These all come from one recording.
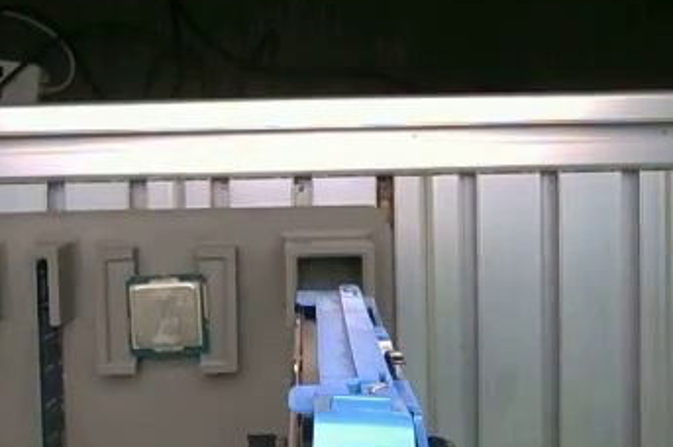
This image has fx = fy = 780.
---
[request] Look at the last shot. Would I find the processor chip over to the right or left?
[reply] left
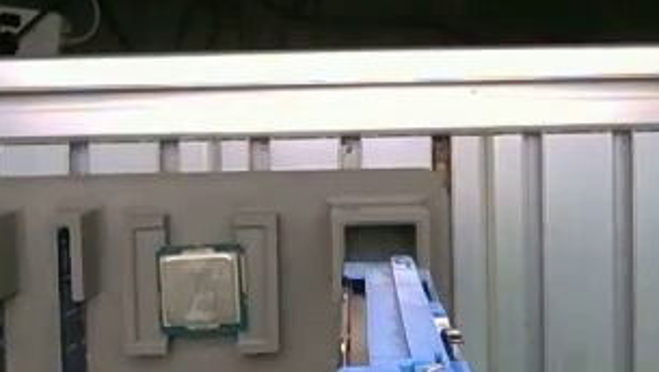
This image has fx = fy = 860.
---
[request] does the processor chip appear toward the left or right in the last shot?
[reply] left
